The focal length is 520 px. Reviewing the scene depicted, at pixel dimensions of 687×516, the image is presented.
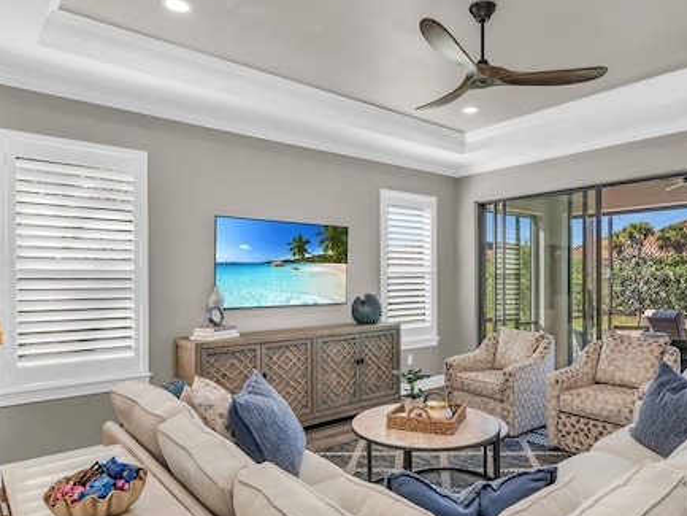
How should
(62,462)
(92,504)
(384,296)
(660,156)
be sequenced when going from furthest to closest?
(384,296)
(660,156)
(62,462)
(92,504)

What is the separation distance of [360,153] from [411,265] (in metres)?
1.39

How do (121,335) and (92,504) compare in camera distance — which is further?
(121,335)

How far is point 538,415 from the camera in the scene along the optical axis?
4363 millimetres

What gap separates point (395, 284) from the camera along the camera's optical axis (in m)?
5.76

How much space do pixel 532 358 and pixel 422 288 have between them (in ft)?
6.06

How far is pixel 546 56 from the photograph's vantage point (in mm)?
3633

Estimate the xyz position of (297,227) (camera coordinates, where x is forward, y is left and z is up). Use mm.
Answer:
(4970, 415, 274)

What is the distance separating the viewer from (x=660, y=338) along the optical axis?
3.72m

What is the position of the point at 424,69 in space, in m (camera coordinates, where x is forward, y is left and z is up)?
(3.87, -0.61, 1.38)

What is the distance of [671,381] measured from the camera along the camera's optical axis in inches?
98.8

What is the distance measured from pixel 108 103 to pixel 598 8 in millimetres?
3374

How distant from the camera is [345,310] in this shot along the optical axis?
5311 mm

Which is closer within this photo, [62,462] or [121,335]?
[62,462]

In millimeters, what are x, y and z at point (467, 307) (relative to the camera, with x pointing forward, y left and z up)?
(6202, -1520, -605)

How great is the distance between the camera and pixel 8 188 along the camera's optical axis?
364 cm

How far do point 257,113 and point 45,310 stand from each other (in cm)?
215

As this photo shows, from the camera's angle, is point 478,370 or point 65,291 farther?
point 478,370

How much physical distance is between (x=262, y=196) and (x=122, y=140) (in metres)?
1.20

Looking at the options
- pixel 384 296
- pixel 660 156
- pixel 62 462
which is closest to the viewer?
pixel 62 462

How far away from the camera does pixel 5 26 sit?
313cm

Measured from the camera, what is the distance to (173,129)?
14.3 ft

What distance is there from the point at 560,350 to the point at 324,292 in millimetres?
2669
